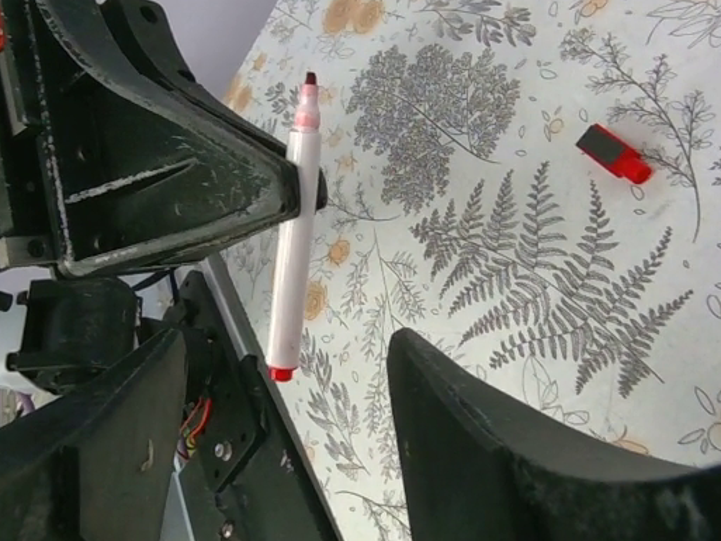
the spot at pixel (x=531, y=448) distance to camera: 78mm
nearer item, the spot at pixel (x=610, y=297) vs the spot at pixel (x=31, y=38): the spot at pixel (x=31, y=38)
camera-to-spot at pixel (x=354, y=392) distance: 370mm
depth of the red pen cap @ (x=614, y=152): 277mm
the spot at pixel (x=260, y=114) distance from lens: 547mm
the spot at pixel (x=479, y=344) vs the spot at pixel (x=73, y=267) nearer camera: the spot at pixel (x=73, y=267)
